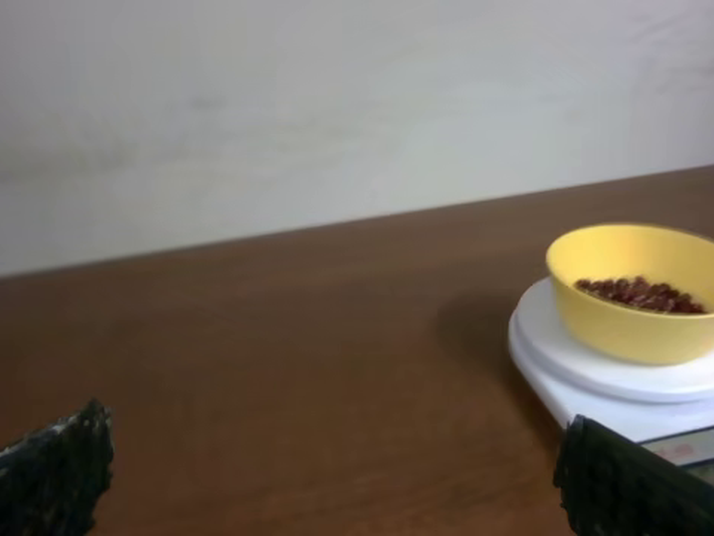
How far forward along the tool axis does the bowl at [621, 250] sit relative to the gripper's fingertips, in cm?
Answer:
26.3 centimetres
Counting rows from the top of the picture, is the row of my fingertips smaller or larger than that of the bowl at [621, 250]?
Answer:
larger
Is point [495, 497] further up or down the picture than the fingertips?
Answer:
down
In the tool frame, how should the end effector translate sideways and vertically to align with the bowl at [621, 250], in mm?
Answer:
right by 210 millimetres and down by 75 millimetres
